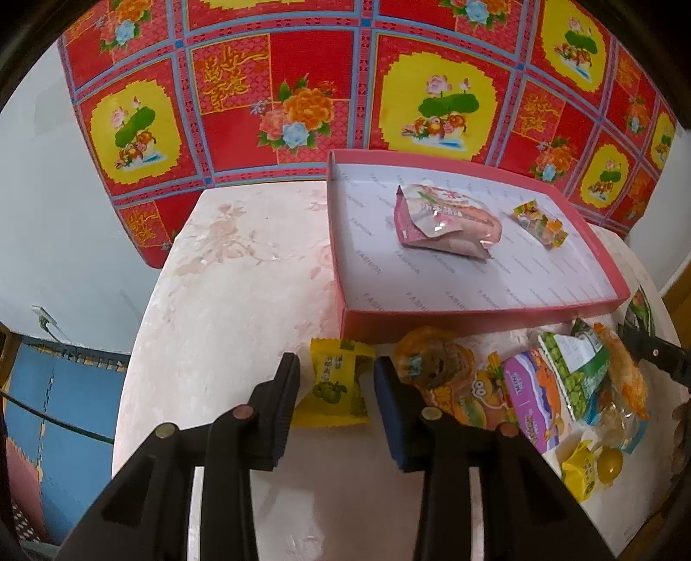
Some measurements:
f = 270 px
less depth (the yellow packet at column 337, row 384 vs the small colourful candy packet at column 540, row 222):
The yellow packet.
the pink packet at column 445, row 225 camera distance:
15.0 centimeters.
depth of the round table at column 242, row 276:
16.1 centimeters.
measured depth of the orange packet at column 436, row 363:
11.2 centimeters.
